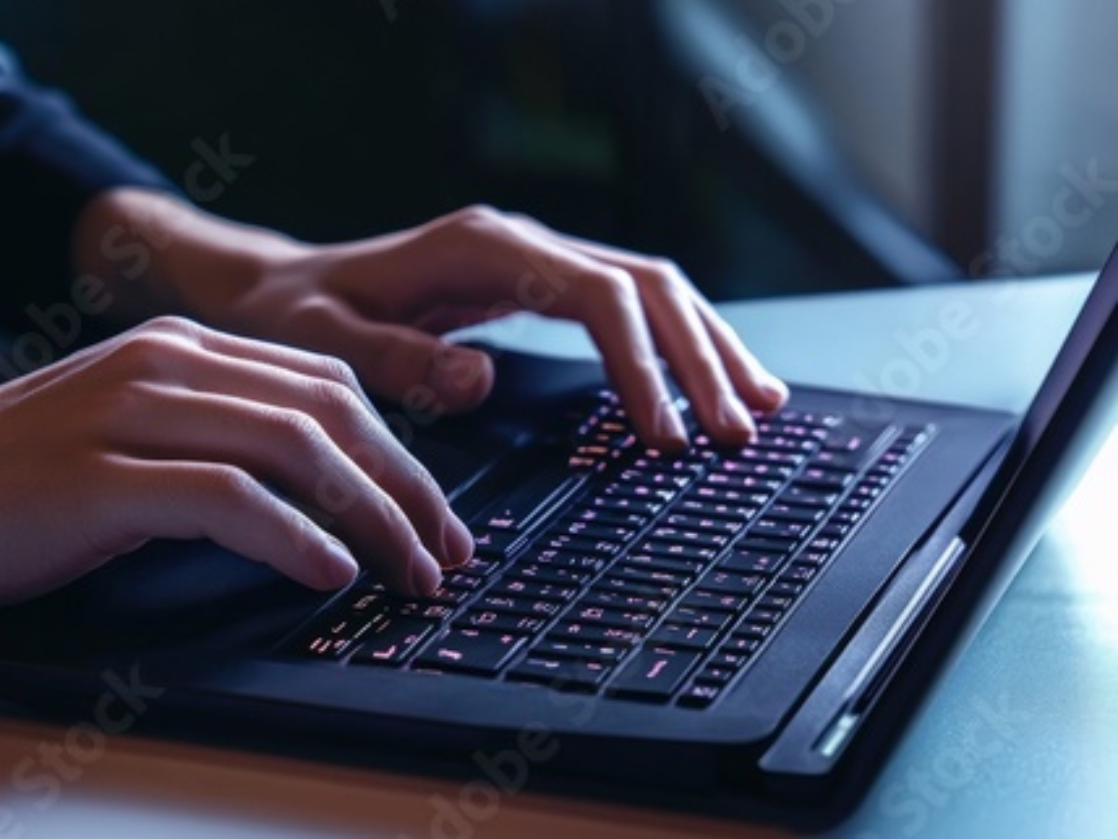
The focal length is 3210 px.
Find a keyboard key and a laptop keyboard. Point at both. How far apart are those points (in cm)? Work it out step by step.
Keyboard key: at (471, 652), depth ≈ 94.5 cm
Laptop keyboard: at (630, 560), depth ≈ 101.4 cm
Gap in the image plane ≈ 5.6 cm
Depth gap = 101.4 − 94.5 = 6.9 cm
Straight-line distance = √(gap in the image plane² + depth gap²) = √(5.6² + 6.9²) = 8.9 cm
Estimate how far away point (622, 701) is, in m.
0.909
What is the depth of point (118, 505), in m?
0.983
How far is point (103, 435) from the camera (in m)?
1.004
